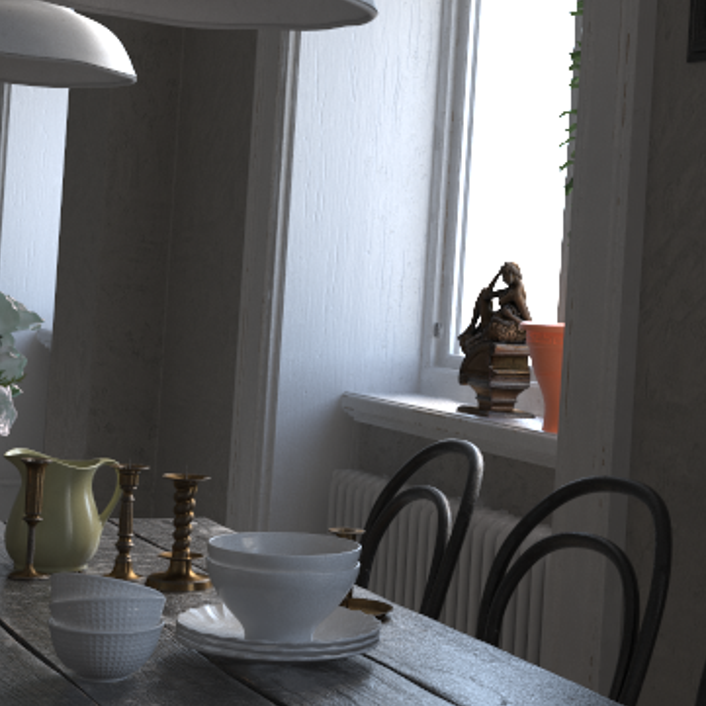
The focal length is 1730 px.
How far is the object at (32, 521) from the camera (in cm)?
245.5
